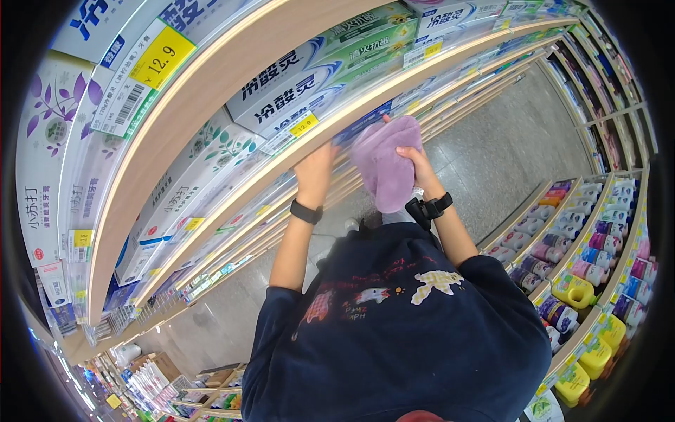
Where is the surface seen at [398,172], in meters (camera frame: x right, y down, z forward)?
(0.105, -0.060, 0.345)

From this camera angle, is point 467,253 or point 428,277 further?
point 467,253

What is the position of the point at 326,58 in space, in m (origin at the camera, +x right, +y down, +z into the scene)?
(-0.009, -0.143, 0.169)

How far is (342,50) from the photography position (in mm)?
169

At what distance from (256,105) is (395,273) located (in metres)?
0.275

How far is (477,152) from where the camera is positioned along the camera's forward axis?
4.462ft

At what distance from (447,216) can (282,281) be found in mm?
334

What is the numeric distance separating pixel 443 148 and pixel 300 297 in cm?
138.5

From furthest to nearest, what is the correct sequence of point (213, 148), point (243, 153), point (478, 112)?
point (478, 112), point (243, 153), point (213, 148)

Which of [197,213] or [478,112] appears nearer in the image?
[197,213]

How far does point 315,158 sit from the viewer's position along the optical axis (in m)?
0.365

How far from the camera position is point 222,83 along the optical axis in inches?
7.22

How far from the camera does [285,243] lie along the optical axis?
386 mm

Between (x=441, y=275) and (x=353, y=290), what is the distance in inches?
4.83

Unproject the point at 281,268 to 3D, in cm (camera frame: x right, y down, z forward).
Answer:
(-10.1, 11.2, 38.0)

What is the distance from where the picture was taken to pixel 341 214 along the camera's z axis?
1504mm

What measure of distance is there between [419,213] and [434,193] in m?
0.063

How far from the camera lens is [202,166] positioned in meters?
0.208

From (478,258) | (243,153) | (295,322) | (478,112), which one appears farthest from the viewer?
(478,112)

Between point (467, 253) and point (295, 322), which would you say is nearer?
point (295, 322)

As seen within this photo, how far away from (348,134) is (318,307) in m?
0.306

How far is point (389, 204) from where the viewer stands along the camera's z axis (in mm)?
362

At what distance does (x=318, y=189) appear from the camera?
377mm
